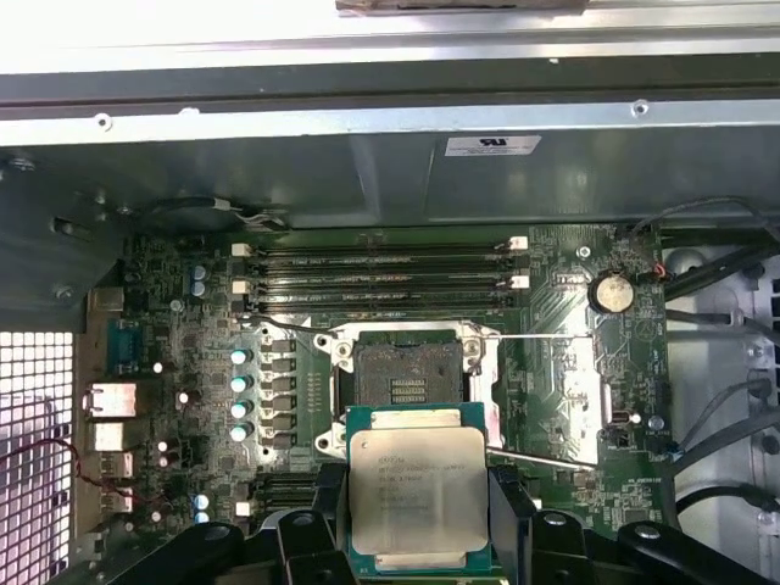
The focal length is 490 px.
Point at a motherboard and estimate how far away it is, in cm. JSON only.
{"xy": [248, 338], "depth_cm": 26.8}
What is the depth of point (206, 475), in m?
0.264
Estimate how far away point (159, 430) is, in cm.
26.5
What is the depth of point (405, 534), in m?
0.151
